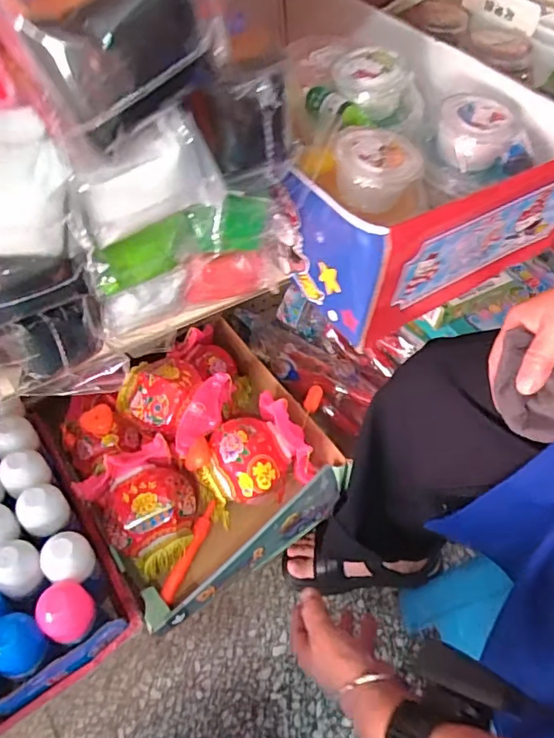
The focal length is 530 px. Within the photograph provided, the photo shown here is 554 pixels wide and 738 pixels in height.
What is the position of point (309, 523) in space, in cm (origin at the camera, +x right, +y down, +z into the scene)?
(4.4, 20.8, 71.4)

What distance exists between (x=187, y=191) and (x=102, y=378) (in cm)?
13.5

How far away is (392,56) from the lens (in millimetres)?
405

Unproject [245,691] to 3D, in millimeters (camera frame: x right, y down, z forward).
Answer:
(-45, 456, 751)

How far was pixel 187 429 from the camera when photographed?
0.709m

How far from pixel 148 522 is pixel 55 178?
509mm

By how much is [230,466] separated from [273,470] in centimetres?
5.6

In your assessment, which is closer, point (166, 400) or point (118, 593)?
point (118, 593)

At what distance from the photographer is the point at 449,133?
38.3 cm

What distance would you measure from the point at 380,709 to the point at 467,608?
1.014 feet

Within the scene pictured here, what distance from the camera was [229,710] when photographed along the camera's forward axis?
73.7 cm

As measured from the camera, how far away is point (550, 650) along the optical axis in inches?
18.31

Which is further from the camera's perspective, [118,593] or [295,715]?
[295,715]

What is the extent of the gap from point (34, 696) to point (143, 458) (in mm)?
279

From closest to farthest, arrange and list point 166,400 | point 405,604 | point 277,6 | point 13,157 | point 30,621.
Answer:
point 13,157, point 30,621, point 277,6, point 166,400, point 405,604

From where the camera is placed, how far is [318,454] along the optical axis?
0.737 metres

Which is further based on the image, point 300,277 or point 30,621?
point 30,621

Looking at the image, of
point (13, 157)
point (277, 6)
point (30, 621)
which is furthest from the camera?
point (277, 6)

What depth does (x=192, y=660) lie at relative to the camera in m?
0.771

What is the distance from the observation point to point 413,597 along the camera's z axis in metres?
0.810

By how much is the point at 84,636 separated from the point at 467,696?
39.6cm

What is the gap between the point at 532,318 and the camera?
0.418 m

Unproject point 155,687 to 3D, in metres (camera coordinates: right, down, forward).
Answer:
(-0.171, 0.449, 0.750)
